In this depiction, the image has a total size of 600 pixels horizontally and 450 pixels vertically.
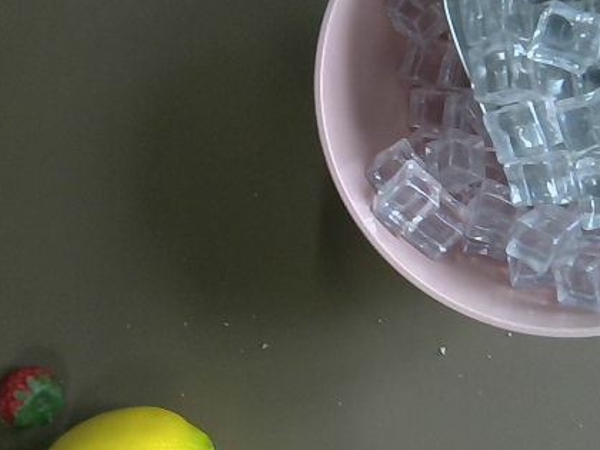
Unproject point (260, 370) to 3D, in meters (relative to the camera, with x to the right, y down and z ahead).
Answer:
(-0.022, 0.082, 0.379)

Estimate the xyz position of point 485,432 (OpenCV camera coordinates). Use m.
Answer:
(0.103, 0.115, 0.364)

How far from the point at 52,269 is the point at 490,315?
9.91 inches

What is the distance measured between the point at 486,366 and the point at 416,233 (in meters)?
0.109

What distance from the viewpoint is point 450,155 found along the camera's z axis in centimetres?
30.1

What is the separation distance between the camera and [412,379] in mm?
368

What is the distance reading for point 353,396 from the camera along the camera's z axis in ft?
1.223

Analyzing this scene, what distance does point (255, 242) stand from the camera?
376mm

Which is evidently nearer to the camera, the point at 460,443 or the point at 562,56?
the point at 562,56

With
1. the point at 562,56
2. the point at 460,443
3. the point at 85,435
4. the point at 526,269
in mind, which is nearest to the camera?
the point at 562,56

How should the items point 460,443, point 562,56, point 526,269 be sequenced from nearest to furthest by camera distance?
1. point 562,56
2. point 526,269
3. point 460,443

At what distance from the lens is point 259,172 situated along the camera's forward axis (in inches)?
14.70

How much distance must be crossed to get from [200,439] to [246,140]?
0.161 meters

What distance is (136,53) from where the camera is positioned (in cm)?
38.0

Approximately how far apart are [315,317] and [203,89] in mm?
143

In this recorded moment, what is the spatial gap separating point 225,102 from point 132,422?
0.176m

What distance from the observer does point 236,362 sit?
0.380 meters

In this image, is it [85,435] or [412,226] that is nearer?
[412,226]

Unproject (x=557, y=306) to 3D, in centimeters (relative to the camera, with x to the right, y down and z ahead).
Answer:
(11.4, 3.6, 28.7)

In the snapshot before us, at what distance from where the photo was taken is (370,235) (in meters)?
0.269

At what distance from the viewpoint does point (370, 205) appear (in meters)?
0.296

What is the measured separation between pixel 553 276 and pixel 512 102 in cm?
8.0

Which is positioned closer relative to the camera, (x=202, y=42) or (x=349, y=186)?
(x=349, y=186)
